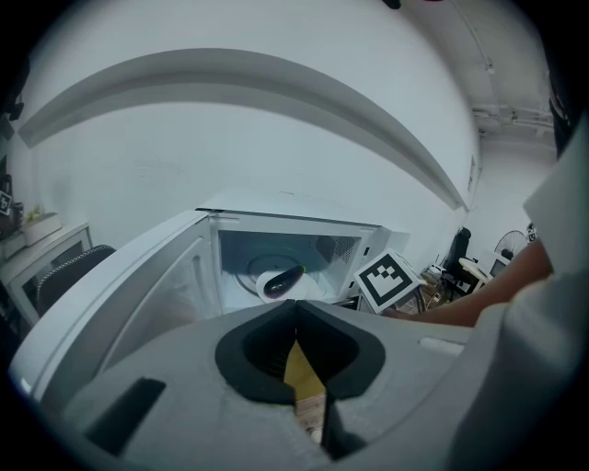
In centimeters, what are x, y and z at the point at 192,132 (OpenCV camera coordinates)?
(-41.5, -41.2, 40.9)

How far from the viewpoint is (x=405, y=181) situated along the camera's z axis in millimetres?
846

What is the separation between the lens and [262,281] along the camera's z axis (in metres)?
0.36

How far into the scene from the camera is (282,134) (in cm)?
52.6

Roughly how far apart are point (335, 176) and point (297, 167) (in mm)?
208

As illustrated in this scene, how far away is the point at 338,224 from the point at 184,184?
24.65 inches

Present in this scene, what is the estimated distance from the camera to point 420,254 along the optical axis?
4.586ft

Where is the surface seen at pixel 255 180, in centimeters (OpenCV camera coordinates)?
(-17.6, -23.3, 57.3)

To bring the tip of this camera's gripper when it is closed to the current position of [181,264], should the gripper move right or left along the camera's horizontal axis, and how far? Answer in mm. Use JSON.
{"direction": "left", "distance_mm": 118}

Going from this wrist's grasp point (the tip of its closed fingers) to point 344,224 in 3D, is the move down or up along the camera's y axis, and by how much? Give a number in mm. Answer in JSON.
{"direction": "up", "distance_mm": 70}

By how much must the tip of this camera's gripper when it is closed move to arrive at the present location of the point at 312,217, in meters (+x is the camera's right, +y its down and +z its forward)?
(0.020, -0.080, 0.117)

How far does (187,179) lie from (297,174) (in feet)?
1.60

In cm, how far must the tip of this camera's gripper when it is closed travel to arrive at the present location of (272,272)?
31.4

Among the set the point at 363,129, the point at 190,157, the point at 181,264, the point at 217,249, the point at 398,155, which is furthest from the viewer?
the point at 398,155

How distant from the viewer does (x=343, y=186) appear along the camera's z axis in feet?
2.34

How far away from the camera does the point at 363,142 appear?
25.22 inches

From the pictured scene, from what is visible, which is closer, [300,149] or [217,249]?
[217,249]

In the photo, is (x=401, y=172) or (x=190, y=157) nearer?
(x=190, y=157)

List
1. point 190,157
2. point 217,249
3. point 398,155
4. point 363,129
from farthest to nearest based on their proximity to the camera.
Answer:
point 398,155 > point 363,129 > point 190,157 > point 217,249

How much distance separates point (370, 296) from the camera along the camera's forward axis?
15.6 cm

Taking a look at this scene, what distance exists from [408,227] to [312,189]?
1.04 metres

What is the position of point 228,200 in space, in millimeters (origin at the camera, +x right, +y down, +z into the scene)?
(-128, -65, 248)

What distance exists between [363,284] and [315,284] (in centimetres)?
23.1

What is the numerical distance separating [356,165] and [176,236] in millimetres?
825

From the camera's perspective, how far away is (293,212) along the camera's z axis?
0.783ft

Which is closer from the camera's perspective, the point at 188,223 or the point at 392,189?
the point at 188,223

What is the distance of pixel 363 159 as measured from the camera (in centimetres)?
68.1
